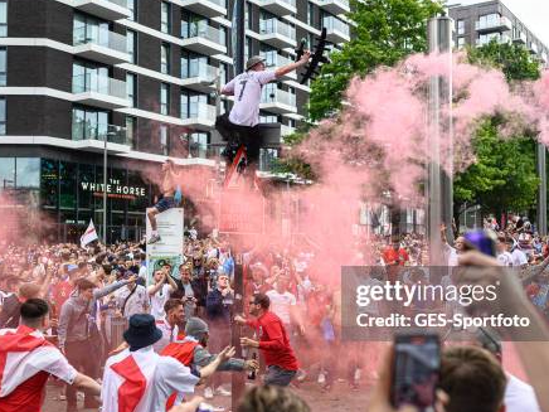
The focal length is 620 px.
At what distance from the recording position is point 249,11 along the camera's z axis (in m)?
47.3

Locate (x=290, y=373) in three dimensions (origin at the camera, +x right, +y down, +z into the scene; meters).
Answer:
(0.21, 2.29, 8.39)

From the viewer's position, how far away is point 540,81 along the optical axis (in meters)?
13.5

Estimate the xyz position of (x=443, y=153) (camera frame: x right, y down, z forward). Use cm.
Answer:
(290, -91, 1063)

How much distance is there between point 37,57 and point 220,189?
27788 mm

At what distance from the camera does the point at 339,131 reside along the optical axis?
20.0m

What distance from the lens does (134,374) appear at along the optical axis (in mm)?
5283

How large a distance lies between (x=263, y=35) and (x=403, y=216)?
18431mm

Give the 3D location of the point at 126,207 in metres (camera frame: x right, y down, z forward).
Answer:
(-9.09, 0.08, 37.94)

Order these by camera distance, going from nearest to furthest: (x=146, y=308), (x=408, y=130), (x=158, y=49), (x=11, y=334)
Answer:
1. (x=11, y=334)
2. (x=146, y=308)
3. (x=408, y=130)
4. (x=158, y=49)

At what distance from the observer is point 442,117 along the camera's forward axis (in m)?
10.1

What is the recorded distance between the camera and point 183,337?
23.3 feet

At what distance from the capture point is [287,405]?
2.42 metres

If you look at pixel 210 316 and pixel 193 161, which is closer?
pixel 210 316

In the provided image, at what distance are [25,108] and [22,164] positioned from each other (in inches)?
116

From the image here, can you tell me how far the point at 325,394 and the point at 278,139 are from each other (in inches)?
194

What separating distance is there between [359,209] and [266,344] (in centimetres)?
1043

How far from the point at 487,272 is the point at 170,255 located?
37.6 ft

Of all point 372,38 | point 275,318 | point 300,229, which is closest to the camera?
point 275,318

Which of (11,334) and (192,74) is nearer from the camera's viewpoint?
(11,334)

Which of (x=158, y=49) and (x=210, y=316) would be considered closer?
(x=210, y=316)

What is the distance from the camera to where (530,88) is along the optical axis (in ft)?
49.2

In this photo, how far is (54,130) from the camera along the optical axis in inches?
1321
